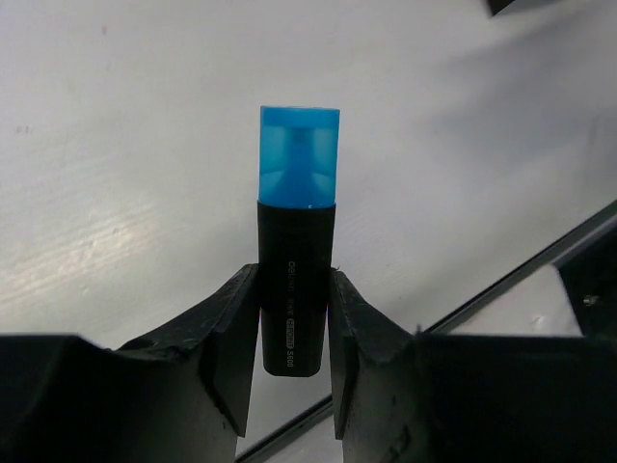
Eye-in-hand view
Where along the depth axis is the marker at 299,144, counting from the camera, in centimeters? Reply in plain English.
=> In this image, the depth of the marker at 299,144 is roughly 12.4 cm.
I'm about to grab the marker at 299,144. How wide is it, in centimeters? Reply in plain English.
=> The true width of the marker at 299,144 is 2.6 cm.
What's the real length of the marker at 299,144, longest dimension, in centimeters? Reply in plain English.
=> The real-world length of the marker at 299,144 comes to approximately 10.0 cm.
